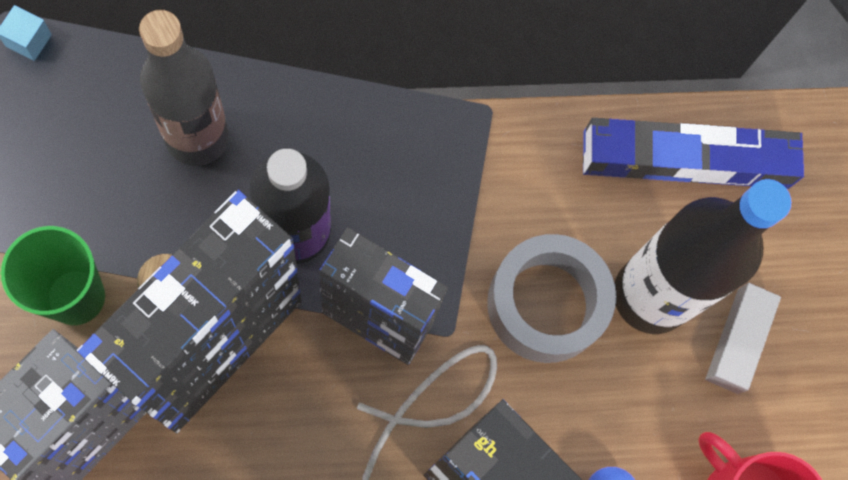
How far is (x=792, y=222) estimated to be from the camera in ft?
3.603

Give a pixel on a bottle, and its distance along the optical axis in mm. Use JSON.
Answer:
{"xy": [698, 258], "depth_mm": 863}

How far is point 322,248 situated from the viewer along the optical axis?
3.430 feet

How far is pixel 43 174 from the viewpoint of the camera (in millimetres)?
1055

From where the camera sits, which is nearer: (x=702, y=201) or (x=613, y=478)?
(x=702, y=201)

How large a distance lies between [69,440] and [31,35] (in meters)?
0.404

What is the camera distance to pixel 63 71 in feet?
3.551

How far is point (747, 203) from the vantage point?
78.0 cm

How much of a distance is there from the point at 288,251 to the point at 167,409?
0.168 m

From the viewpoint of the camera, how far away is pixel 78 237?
937mm

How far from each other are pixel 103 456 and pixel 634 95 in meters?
0.602

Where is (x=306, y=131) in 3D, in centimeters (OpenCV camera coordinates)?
(-11.2, -10.3, 108.4)

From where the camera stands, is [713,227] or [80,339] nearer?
[713,227]

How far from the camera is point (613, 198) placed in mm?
1091

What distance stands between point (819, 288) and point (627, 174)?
21.2 cm

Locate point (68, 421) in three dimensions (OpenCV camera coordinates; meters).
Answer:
(-0.259, 0.132, 0.832)

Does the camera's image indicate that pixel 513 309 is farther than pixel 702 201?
Yes

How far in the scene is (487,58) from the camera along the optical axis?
1.817 m
